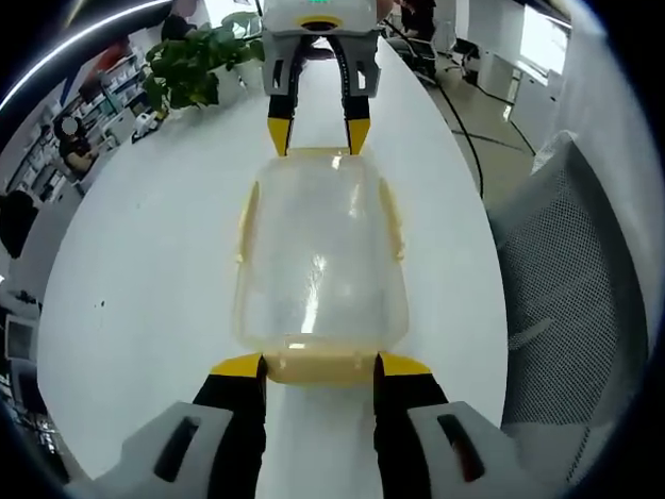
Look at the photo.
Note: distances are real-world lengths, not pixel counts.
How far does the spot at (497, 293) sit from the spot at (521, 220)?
roughly 10.3 cm
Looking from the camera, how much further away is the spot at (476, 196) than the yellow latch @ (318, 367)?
roughly 15.4 cm
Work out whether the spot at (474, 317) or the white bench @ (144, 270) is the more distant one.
the white bench @ (144, 270)
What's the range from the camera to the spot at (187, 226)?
roughly 29.1 cm
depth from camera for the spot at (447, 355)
roughly 17.8 cm
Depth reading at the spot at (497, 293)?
roughly 19.8 cm
